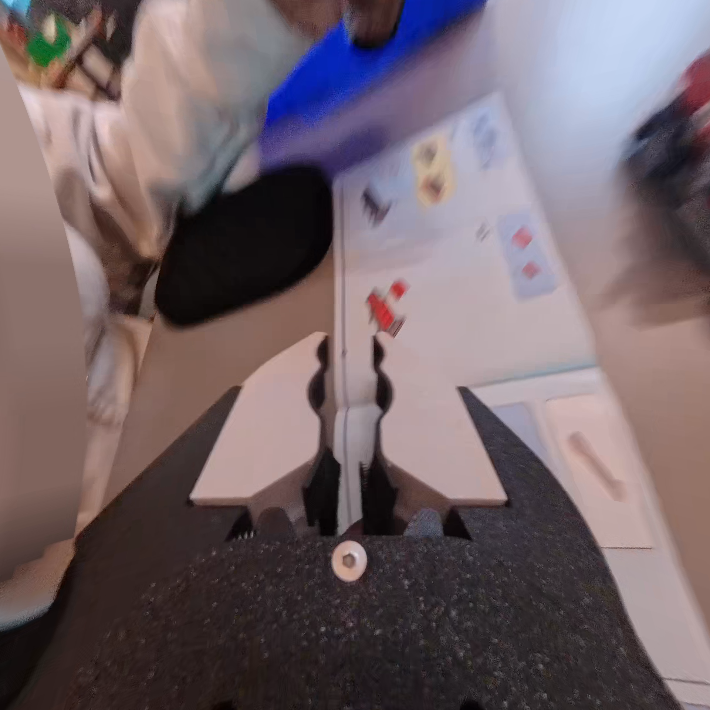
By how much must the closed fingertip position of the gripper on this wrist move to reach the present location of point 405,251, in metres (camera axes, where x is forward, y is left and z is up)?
(0.050, -0.035, 0.059)

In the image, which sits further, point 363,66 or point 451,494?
point 363,66

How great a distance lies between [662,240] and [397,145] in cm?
18.3

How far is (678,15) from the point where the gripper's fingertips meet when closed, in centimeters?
26.5

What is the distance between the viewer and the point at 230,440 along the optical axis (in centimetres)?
7.6

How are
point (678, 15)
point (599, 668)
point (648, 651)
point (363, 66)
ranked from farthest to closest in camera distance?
point (363, 66)
point (678, 15)
point (648, 651)
point (599, 668)

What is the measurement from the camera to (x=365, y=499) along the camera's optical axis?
14.9cm

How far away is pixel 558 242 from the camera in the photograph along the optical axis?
15.5cm

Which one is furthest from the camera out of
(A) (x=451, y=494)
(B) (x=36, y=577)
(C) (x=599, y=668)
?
(B) (x=36, y=577)

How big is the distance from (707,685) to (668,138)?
20.1cm

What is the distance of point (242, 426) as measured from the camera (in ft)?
0.262

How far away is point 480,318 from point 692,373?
0.082 m

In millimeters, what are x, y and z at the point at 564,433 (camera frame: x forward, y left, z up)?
(126, -89, -33)

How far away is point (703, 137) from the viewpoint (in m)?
0.118

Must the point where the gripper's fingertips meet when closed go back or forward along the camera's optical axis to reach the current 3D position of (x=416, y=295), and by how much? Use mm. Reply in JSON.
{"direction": "forward", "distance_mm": 35}

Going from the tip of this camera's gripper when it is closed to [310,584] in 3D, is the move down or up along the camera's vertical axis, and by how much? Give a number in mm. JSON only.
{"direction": "down", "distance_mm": 45}

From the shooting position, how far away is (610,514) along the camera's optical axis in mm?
112

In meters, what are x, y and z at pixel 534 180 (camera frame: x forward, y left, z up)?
(0.174, -0.105, 0.102)

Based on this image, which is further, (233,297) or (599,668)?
(233,297)

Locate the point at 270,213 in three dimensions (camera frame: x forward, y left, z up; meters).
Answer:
(0.242, 0.069, 0.115)

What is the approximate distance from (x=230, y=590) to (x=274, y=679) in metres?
0.013

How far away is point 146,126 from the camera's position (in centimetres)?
22.5

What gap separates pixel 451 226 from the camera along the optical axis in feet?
0.612

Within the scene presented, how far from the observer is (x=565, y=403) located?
0.426 feet

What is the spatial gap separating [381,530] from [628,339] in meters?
0.140

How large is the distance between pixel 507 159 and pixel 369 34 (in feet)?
0.359

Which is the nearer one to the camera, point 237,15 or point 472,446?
point 472,446
